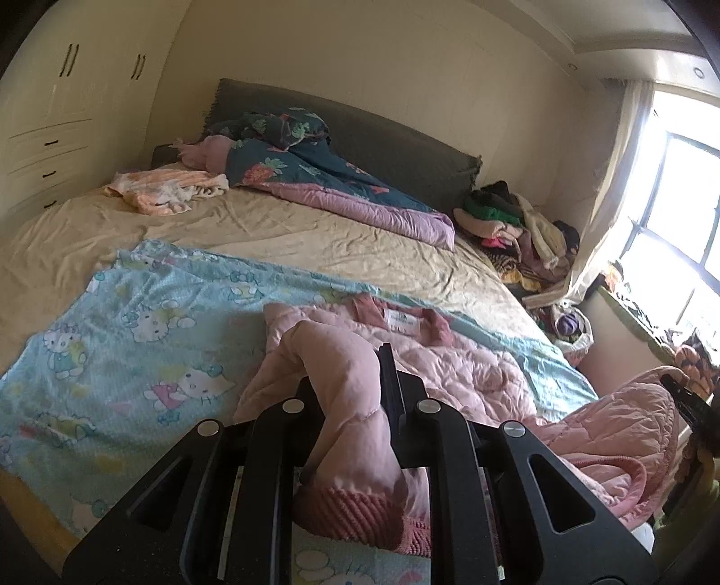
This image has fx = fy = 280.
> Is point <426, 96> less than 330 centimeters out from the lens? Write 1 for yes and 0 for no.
1
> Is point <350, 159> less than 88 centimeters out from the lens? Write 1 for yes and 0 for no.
0
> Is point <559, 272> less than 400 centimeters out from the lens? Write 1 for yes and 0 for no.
1
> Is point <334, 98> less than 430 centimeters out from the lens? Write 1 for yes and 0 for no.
1
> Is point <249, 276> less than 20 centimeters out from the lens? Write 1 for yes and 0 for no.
0
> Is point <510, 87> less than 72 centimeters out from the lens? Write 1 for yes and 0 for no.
0
